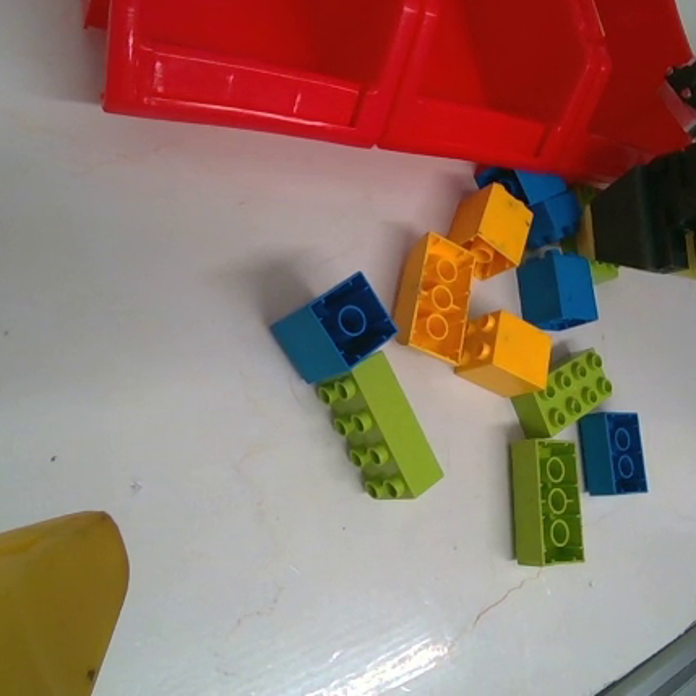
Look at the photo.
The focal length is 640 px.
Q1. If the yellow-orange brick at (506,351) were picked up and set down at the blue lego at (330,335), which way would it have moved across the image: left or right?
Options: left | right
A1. left

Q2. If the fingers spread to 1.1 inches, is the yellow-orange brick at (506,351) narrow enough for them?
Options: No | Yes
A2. No

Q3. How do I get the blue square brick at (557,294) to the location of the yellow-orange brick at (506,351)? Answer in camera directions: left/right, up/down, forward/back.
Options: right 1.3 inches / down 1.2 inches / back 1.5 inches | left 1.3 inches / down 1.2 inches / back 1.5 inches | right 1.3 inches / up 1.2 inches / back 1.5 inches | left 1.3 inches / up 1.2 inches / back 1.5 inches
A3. left 1.3 inches / down 1.2 inches / back 1.5 inches

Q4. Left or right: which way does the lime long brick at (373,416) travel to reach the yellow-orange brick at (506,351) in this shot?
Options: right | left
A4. right

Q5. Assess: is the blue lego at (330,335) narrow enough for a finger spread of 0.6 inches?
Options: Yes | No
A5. No

